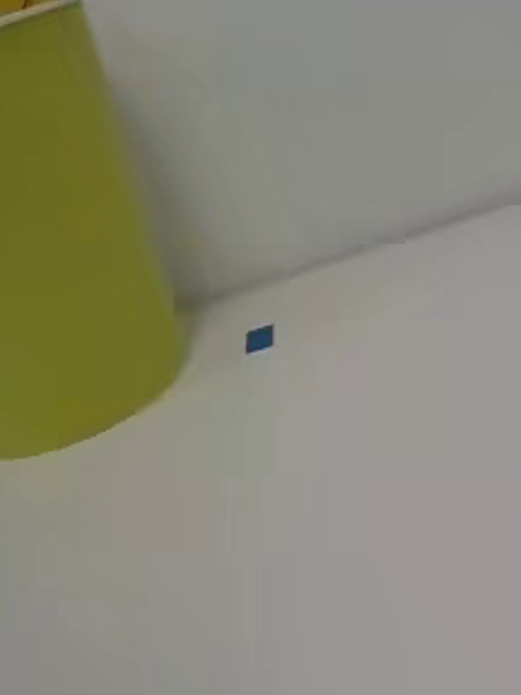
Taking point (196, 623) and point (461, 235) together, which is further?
point (461, 235)

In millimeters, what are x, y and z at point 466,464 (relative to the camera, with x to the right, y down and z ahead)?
(91, 52, 411)

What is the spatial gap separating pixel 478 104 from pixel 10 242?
35.0 centimetres

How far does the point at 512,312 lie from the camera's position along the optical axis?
0.535m

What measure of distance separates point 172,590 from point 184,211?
364 millimetres

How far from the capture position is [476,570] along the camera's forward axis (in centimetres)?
34.2

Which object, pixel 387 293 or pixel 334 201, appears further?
pixel 334 201

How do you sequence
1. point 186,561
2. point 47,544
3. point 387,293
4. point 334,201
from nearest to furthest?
point 186,561
point 47,544
point 387,293
point 334,201

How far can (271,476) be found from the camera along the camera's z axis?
458 millimetres

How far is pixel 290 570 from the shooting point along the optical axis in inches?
15.12

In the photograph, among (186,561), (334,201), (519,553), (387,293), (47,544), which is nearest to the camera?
(519,553)

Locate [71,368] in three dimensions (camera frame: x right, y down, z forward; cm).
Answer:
(-11.0, 1.3, 56.2)

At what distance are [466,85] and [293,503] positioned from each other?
0.378 meters

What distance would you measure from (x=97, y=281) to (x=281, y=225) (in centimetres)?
19.5

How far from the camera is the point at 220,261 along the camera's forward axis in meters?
0.721

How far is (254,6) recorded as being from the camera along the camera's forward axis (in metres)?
0.644

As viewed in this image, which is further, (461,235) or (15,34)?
(461,235)

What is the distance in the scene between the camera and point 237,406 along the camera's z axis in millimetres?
544

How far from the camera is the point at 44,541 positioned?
0.477m

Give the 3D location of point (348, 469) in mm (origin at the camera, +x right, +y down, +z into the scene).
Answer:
(42, 57, 440)

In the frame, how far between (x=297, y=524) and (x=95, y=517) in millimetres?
121

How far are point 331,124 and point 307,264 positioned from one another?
0.106 m

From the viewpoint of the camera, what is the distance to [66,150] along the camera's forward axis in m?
0.532
